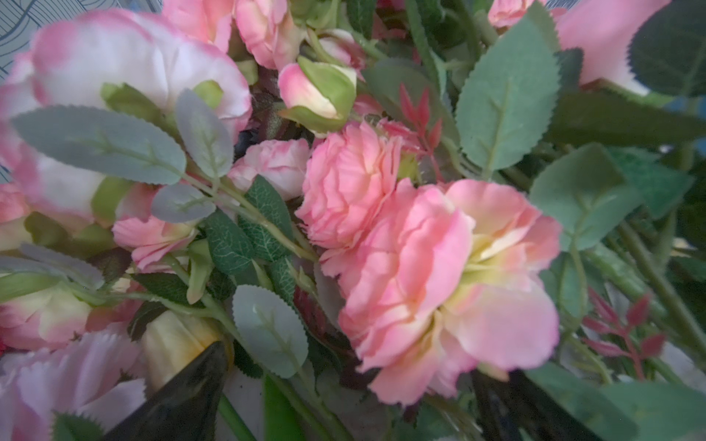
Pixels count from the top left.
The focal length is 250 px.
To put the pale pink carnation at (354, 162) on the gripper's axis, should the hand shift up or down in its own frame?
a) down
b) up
b
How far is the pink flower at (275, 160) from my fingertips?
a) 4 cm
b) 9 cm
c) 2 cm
b
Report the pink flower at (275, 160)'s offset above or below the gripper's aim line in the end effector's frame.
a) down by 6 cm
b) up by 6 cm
b
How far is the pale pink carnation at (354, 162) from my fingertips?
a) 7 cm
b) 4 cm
a
